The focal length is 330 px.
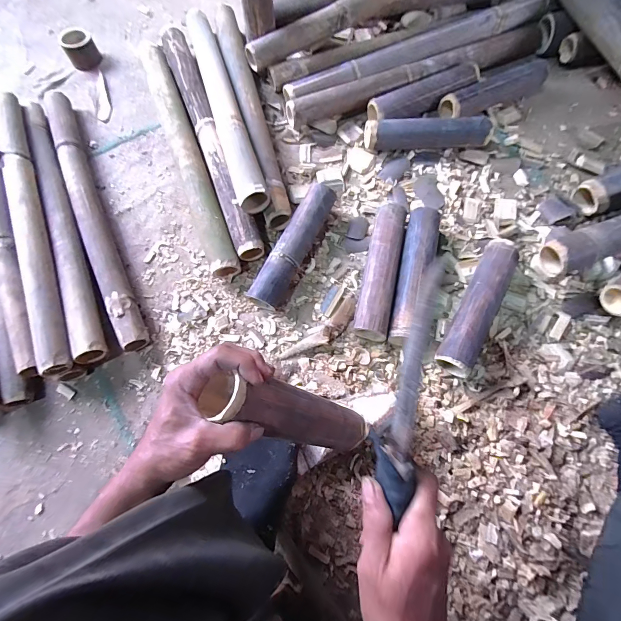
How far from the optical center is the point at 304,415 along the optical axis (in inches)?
14.88

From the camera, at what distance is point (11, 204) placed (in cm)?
61.4

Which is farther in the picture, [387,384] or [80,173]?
[80,173]

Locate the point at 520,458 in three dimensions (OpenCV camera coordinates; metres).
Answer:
(0.336, 0.237, 0.536)

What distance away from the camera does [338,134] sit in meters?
0.76

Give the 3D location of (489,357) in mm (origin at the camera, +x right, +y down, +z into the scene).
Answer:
(319, 84, 595)

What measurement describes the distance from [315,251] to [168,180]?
36.2cm

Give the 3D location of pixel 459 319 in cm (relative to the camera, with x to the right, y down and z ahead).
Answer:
(25.0, 1.6, 56.2)

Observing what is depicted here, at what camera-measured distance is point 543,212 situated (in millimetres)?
680

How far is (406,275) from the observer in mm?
596

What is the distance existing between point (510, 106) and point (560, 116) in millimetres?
116

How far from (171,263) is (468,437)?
2.070 ft

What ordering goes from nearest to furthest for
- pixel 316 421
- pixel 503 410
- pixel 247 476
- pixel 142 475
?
pixel 142 475
pixel 316 421
pixel 247 476
pixel 503 410

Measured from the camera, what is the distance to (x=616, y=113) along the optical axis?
779 millimetres

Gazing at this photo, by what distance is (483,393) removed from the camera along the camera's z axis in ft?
1.89

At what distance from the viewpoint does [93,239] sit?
2.110ft

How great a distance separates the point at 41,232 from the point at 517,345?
2.932 feet

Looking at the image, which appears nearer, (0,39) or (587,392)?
(587,392)

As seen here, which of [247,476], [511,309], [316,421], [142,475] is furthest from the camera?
[511,309]

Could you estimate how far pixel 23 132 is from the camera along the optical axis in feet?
2.31

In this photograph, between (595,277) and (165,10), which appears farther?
(165,10)

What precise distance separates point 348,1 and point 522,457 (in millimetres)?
988

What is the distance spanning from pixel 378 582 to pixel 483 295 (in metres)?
0.45
